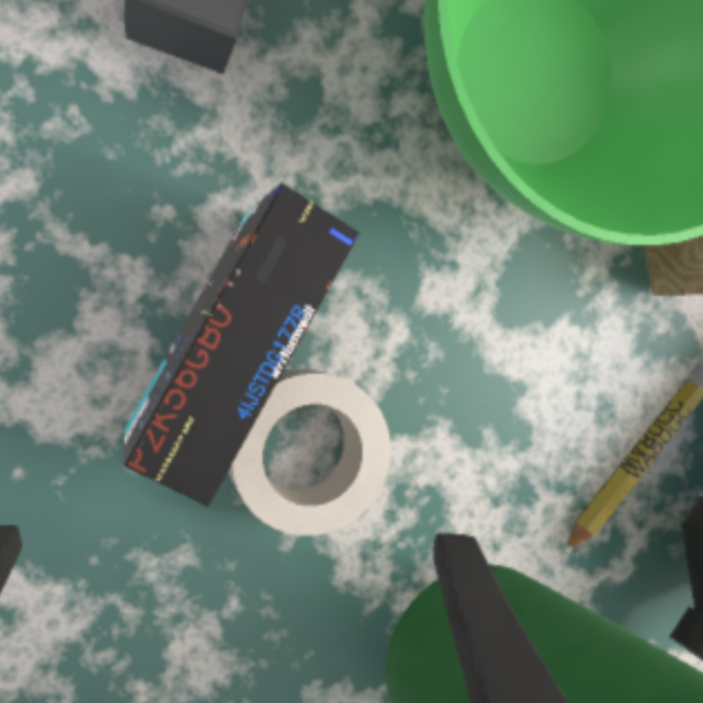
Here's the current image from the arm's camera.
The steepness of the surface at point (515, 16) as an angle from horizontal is 0 deg.
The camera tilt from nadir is 19 deg.
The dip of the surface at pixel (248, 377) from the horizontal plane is 0 deg.
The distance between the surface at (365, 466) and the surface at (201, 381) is 0.072 metres.
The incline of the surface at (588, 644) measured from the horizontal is 86 deg.
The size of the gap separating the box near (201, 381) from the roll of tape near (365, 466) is 0.004 metres.
